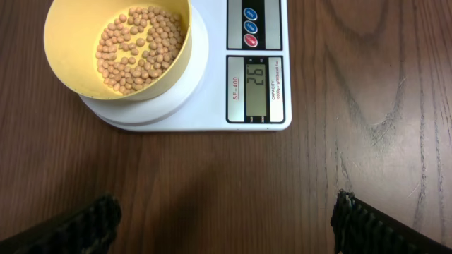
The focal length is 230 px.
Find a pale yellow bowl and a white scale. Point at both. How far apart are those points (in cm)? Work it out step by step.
Pale yellow bowl: at (79, 17), depth ≈ 19.9 cm
White scale: at (228, 95), depth ≈ 21.9 cm
Offset in the image plane ≈ 14.6 cm
Depth offset = 21.9 − 19.9 = 2.0 cm
Straight-line distance = √(offset in the image plane² + depth offset²) = √(14.6² + 2.0²) = 14.7 cm
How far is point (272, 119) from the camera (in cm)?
21.4
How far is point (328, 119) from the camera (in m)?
0.224
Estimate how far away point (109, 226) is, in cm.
9.2
